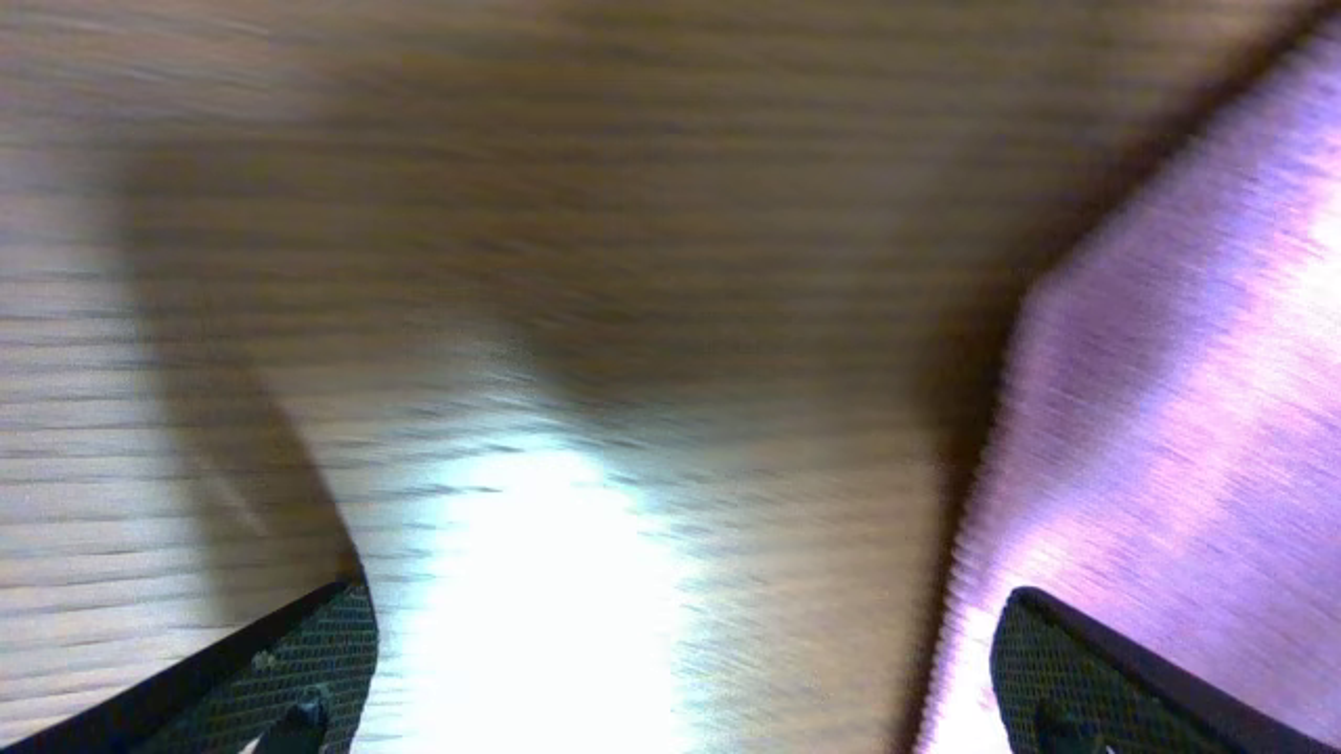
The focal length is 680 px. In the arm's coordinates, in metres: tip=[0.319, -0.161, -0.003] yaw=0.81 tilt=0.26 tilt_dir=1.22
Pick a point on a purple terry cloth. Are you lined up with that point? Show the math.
Purple terry cloth: at (1157, 505)
Spot straight below the gripper: (653, 574)
Error right in the picture ≈ 0.091 m
Error up in the picture ≈ 0.003 m
Picture right, in the arm's axes = (cos(yaw), sin(yaw)) = (cos(0.81), sin(0.81)) = (0.689, 0.724)
Picture up, in the arm's axes = (-sin(yaw), cos(yaw)) = (-0.724, 0.689)
Move = error right · picture right + error up · picture up = 0.091 · (0.689, 0.724) + 0.003 · (-0.724, 0.689) = (0.061, 0.068) m
Goal = tip + move = (0.319, -0.161) + (0.061, 0.068) = (0.380, -0.093) m
Length of the move = √(0.061² + 0.068²) = 0.091 m
Lined up (within 0.02 m)? 0.091 ≥ 0.02, so no
